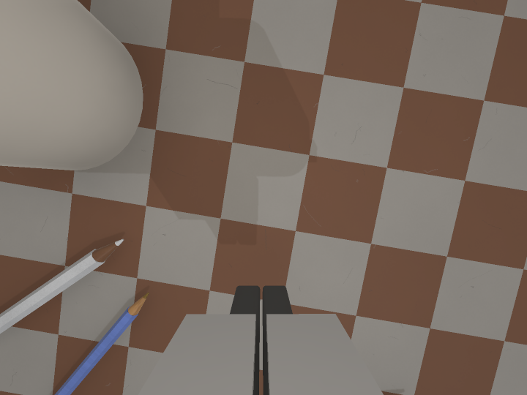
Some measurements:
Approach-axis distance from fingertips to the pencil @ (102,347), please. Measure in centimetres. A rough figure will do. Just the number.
3
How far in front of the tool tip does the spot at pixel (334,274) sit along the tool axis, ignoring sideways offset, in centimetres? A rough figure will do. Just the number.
3
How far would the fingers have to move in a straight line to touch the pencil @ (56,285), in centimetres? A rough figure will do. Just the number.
12
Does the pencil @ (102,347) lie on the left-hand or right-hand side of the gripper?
left
